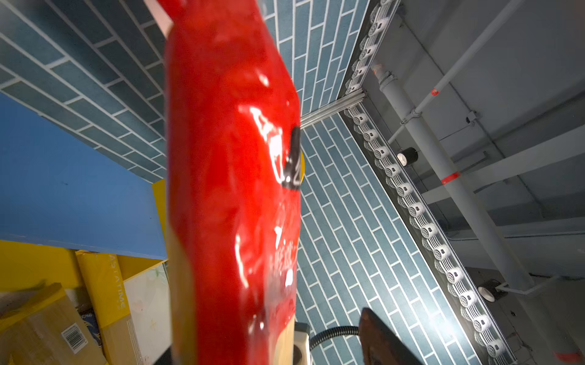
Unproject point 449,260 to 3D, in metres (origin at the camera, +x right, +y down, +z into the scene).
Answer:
(0.581, 0.201, 0.720)

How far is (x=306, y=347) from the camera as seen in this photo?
19.2 cm

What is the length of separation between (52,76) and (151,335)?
22.06 inches

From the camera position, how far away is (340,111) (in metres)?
0.862

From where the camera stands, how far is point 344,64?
0.666 meters

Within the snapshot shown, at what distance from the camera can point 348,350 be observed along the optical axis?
683mm

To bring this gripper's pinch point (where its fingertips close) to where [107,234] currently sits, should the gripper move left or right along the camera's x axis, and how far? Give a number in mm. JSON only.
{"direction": "left", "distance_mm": 302}

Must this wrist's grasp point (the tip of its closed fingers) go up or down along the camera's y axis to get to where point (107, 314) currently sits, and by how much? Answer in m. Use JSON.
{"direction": "down", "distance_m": 0.162}

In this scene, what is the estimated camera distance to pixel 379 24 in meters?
0.584

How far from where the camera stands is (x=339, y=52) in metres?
0.610

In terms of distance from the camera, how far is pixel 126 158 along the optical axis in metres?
0.593

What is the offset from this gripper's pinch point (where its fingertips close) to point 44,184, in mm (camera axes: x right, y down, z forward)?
(-332, -72, 190)

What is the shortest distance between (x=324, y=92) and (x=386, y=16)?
0.828ft

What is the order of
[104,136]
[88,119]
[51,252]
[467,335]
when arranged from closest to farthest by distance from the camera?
[51,252] → [88,119] → [104,136] → [467,335]

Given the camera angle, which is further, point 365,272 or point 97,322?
point 365,272

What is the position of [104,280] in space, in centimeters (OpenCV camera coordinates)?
(-37.9, 15.7, 43.0)

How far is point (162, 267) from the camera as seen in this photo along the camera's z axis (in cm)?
69.3

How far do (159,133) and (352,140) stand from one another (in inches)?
26.67

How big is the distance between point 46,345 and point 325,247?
67.3cm

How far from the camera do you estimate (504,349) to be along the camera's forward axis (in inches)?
26.30

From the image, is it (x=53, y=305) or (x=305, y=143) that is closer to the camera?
(x=53, y=305)

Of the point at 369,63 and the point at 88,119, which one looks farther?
the point at 369,63

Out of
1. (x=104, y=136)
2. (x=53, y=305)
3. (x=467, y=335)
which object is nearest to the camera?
(x=53, y=305)

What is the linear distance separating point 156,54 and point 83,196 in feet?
0.905

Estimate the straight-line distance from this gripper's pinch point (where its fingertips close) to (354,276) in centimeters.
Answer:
70.8

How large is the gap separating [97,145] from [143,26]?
31.4 cm

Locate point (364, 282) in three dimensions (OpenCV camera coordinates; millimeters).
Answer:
(280, 273, 719)
